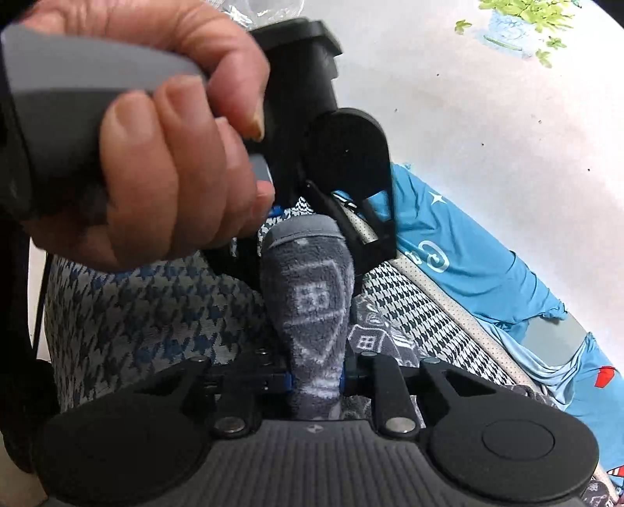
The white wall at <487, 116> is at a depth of 551 millimeters.
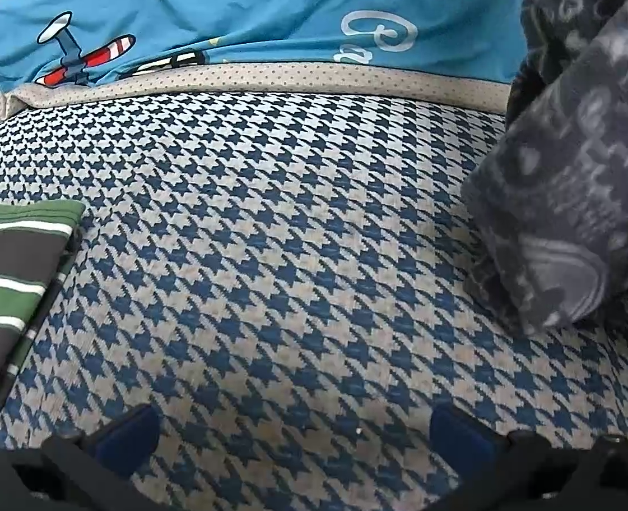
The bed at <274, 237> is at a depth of 279 millimeters.
